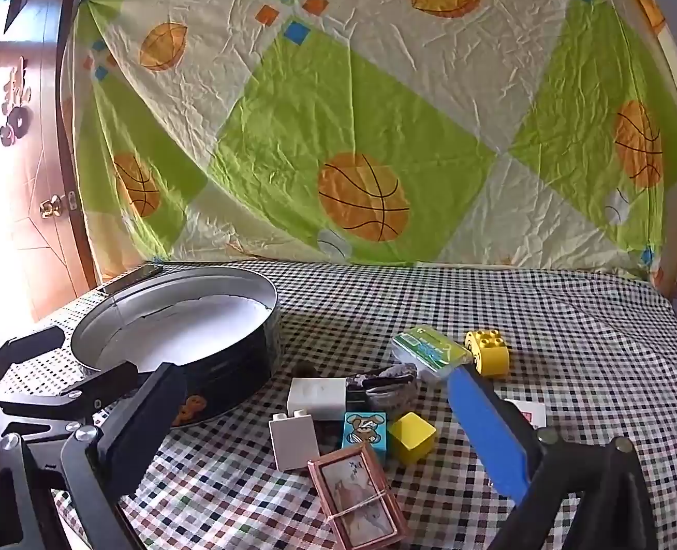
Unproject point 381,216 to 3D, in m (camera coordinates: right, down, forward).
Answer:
(0.075, -0.101, 0.539)

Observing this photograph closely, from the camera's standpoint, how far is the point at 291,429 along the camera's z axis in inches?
8.09

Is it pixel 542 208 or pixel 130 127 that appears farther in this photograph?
pixel 130 127

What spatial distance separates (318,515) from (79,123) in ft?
3.088

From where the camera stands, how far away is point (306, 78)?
457 mm

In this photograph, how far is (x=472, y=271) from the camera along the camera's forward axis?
21.03 inches

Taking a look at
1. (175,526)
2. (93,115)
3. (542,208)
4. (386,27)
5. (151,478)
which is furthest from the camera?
(93,115)

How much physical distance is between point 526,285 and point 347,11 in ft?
1.785

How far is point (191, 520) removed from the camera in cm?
15.9

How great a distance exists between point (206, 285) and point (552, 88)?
656 mm

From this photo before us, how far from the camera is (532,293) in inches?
17.26

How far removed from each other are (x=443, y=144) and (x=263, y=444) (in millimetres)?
476

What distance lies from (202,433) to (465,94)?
1.861 feet

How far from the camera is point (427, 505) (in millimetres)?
173

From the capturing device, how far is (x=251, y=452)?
0.225 m

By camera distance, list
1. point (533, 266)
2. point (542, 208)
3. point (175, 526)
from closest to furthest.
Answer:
1. point (175, 526)
2. point (542, 208)
3. point (533, 266)

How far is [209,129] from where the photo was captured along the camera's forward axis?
0.526 meters

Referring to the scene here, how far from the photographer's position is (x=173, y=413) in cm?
9.2

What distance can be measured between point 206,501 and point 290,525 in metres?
0.067

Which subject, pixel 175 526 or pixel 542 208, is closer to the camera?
pixel 175 526

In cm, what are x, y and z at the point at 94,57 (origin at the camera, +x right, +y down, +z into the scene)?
(-61.4, -56.8, 48.5)

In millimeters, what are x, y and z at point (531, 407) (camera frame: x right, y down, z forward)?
(163, 110, 213)
